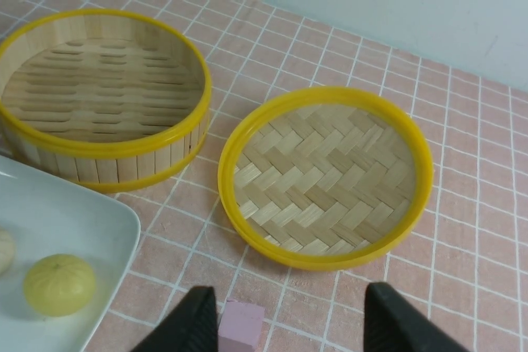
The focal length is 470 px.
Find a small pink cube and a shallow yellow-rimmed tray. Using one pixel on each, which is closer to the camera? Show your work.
Small pink cube: pixel (240, 327), depth ≈ 39.7 cm
Shallow yellow-rimmed tray: pixel (326, 163), depth ≈ 53.5 cm
Comparison: 39.7 < 53.5
Closer: small pink cube
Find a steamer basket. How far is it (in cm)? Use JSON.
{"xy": [101, 81], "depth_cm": 55.4}
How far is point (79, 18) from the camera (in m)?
0.566
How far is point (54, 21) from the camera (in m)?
0.551
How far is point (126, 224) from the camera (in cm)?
45.3
